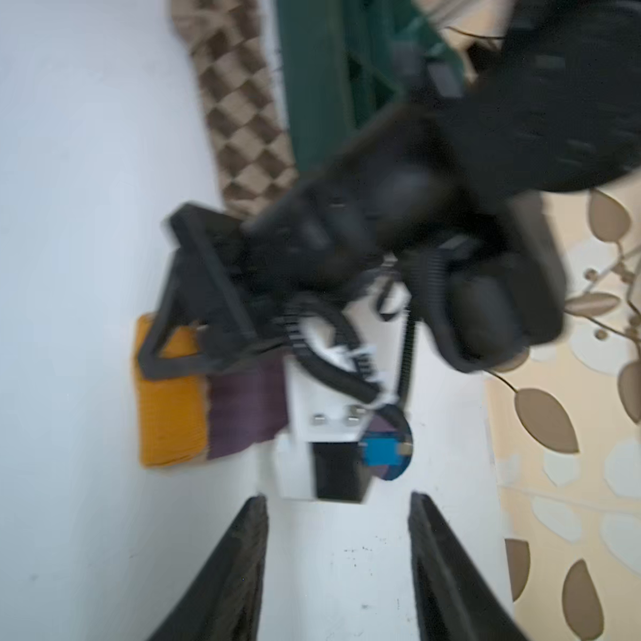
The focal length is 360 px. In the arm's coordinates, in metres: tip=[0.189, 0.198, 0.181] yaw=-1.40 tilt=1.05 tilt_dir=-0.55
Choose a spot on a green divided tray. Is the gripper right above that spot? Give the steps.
Green divided tray: pixel (337, 36)
Where the gripper would land: (103, 458)
Error right in the picture ≈ 0.104 m
Error up in the picture ≈ 0.305 m
Picture right, in the arm's axes = (cos(yaw), sin(yaw)) = (cos(-1.40), sin(-1.40)) = (0.170, -0.985)
Picture up, in the arm's axes = (-sin(yaw), cos(yaw)) = (0.985, 0.170)
Move = error right · picture right + error up · picture up = 0.104 · (0.170, -0.985) + 0.305 · (0.985, 0.170) = (0.318, -0.051) m
New position = tip + move = (0.189, 0.198) + (0.318, -0.051) = (0.507, 0.147) m
Distance to move = √(0.318² + (-0.051)²) = 0.322 m
Lined up (within 0.02 m)? 0.322 ≥ 0.02, so no
